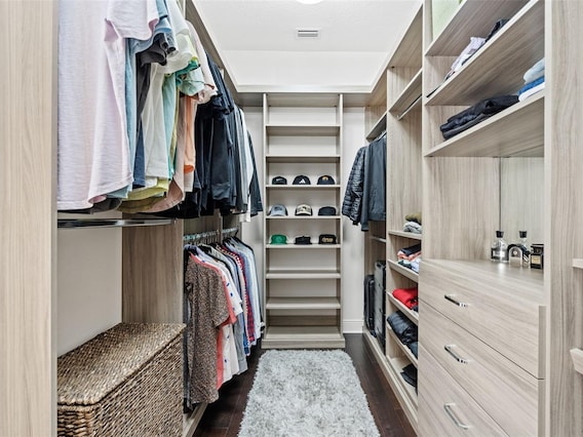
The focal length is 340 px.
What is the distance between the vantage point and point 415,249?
2154 millimetres

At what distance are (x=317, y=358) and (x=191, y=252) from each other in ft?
4.65

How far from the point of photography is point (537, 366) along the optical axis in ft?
2.74

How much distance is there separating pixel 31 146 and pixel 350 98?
9.03 ft

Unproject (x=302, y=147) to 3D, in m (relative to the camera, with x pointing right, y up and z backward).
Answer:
(0.11, 0.70, -3.38)

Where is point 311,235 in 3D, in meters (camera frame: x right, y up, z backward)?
(0.20, -0.17, -3.36)

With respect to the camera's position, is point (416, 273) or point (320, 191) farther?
point (320, 191)

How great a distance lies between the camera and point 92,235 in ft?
4.78

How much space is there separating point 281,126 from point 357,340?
6.76ft

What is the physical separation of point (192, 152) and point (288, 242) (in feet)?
7.07

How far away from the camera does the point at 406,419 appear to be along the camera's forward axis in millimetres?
1855

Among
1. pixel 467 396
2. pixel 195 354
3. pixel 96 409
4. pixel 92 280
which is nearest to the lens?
pixel 96 409

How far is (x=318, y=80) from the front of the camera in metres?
3.40

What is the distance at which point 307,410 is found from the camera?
1.92 m

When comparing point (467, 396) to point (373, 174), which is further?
point (373, 174)

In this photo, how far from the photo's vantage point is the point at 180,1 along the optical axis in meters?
1.54

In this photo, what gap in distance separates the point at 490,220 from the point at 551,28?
3.33 ft

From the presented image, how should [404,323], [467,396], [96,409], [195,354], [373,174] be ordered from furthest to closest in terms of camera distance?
[373,174], [404,323], [195,354], [467,396], [96,409]

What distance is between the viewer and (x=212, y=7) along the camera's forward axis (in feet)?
9.19

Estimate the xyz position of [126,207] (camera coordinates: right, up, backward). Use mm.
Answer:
(-565, 37, -1204)

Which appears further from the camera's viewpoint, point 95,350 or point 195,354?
point 195,354

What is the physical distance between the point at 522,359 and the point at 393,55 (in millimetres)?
2062

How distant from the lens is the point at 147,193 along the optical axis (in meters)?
1.05
